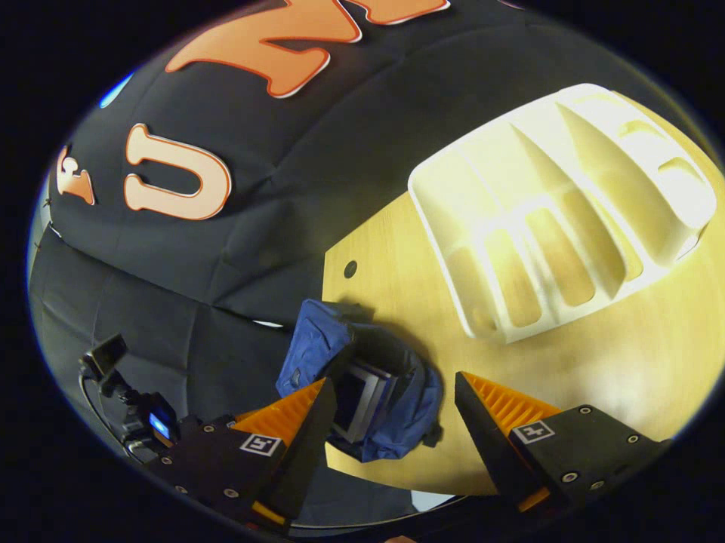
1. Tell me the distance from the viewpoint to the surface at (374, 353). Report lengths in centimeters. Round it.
approx. 41cm
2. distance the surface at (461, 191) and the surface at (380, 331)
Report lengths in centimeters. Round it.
approx. 28cm
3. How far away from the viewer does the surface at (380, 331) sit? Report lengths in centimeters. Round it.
approx. 40cm
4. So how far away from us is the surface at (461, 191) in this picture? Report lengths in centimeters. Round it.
approx. 29cm
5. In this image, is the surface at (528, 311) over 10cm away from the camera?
yes
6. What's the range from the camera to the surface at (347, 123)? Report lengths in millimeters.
approx. 319mm
